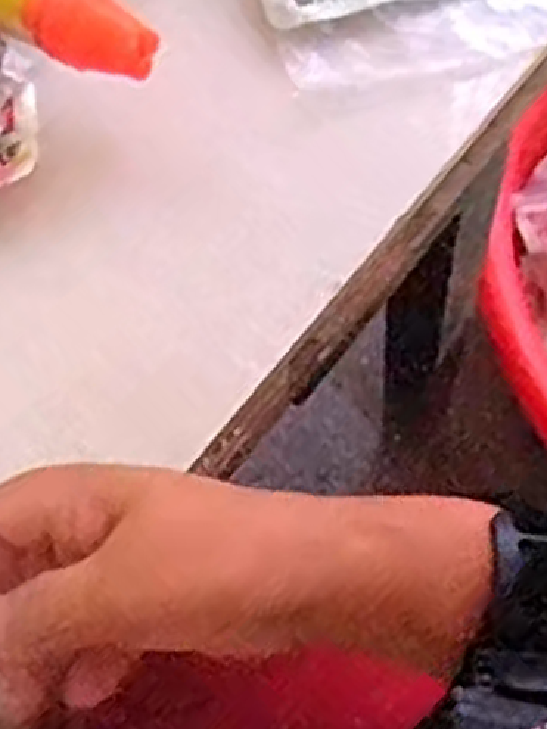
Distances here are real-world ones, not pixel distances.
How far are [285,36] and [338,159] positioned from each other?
0.068 m

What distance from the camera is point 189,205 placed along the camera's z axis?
18.48 inches

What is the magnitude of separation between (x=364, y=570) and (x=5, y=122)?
0.865 ft

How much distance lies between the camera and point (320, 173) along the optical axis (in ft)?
1.514

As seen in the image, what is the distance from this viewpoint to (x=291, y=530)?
311 mm

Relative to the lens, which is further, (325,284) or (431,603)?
(325,284)

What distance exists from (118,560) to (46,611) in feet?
0.083

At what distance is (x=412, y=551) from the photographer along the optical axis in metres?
0.315

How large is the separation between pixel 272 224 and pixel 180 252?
1.57 inches

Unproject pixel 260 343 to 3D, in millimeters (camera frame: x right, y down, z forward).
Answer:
(-5, -8, 432)

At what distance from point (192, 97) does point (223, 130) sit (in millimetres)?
23

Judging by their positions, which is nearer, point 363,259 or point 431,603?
point 431,603

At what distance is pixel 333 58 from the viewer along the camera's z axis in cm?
47.9

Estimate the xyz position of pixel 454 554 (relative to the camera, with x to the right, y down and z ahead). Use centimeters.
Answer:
(5.3, 5.5, 31.8)

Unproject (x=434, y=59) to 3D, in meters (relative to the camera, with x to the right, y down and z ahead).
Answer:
(0.070, -0.132, 0.476)

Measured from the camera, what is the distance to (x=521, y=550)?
31.9 cm

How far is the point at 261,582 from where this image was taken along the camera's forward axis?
0.308 metres

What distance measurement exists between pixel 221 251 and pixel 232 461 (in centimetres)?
9.2

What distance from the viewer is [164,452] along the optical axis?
0.414 meters

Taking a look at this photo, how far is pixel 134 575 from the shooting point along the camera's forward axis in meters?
0.306
